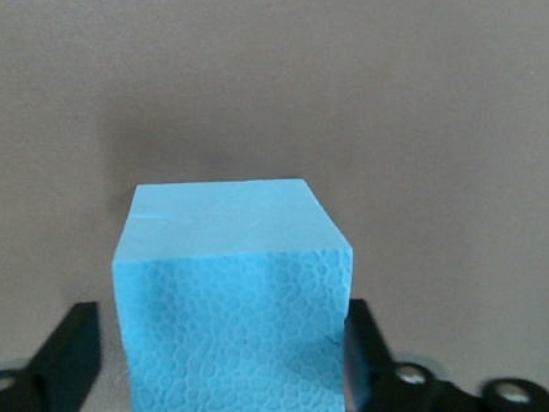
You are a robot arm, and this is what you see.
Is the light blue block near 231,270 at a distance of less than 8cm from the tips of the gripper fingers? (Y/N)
Y

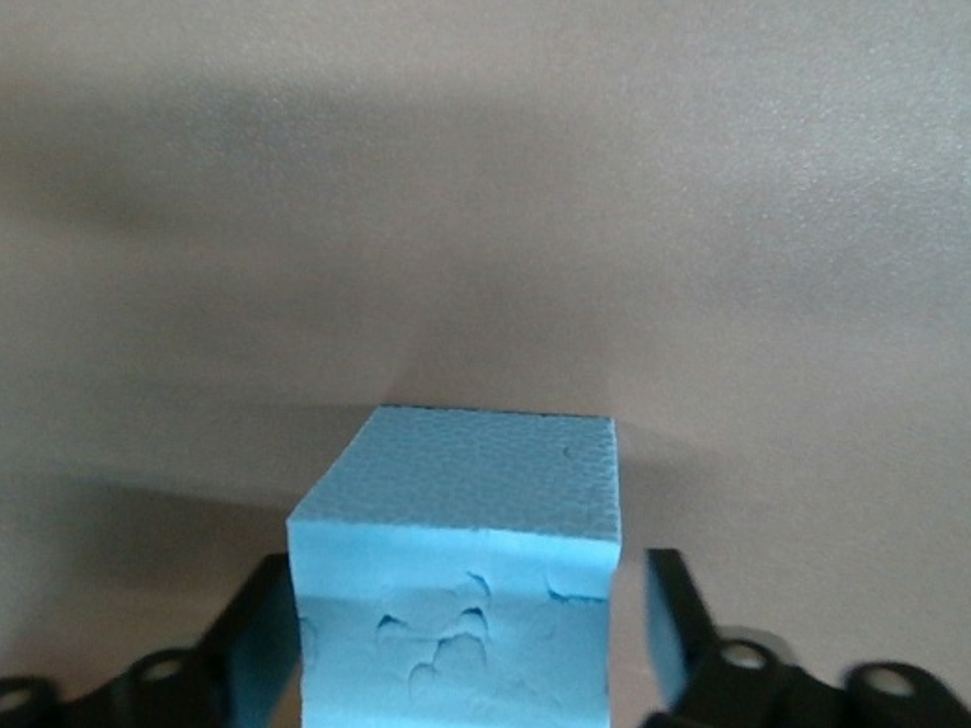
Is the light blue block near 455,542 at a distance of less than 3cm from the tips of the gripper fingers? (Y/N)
N

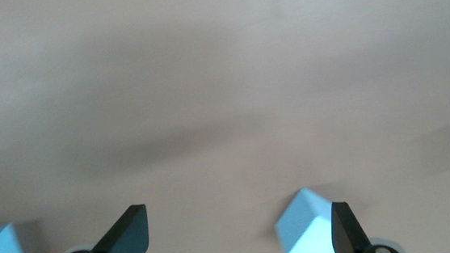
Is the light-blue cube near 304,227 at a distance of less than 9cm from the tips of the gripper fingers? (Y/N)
N

